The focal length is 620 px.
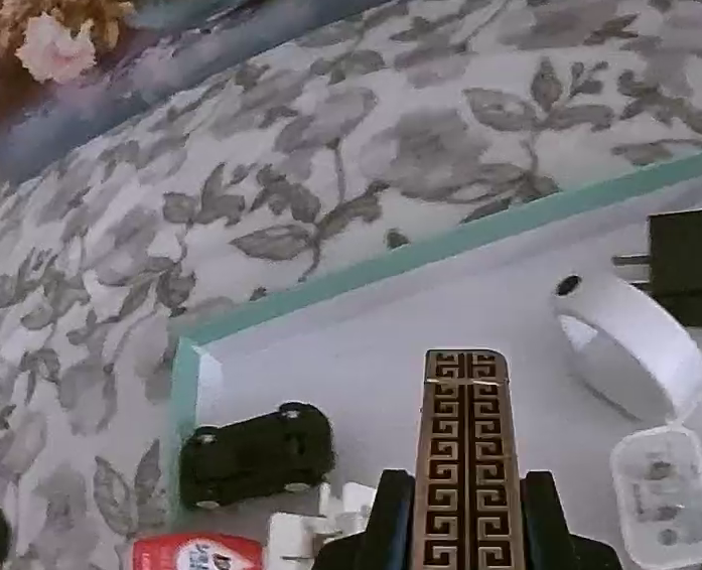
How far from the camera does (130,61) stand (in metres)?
0.485

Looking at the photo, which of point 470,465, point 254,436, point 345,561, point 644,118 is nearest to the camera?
point 345,561

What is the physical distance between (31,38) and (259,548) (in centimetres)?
47.3

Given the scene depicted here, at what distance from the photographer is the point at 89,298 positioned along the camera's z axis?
0.404m

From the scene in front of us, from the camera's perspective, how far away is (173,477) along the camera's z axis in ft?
0.846

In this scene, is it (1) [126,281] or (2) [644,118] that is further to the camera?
(1) [126,281]

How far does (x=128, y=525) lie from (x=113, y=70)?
377 mm

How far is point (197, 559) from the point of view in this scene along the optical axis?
0.214 meters

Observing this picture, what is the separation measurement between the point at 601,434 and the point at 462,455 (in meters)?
0.121

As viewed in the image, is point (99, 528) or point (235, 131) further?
point (235, 131)

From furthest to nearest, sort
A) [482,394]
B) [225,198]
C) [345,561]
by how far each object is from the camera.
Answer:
1. [225,198]
2. [482,394]
3. [345,561]

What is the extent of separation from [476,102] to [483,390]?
24.1 cm

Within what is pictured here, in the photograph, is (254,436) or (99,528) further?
(99,528)

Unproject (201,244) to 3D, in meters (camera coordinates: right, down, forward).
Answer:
(-0.092, -0.025, 0.373)

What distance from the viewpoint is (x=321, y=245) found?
0.324m

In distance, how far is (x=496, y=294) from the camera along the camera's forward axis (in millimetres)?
259

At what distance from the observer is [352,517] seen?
0.645 feet

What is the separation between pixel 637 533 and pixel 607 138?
200 mm

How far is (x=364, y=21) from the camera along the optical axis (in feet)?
1.428

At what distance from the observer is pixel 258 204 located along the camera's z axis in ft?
1.207

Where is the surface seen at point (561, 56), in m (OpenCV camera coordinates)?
(0.116, -0.133, 0.325)

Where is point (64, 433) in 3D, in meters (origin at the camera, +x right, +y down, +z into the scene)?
(-0.181, 0.087, 0.349)

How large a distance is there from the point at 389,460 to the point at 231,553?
7.4 cm
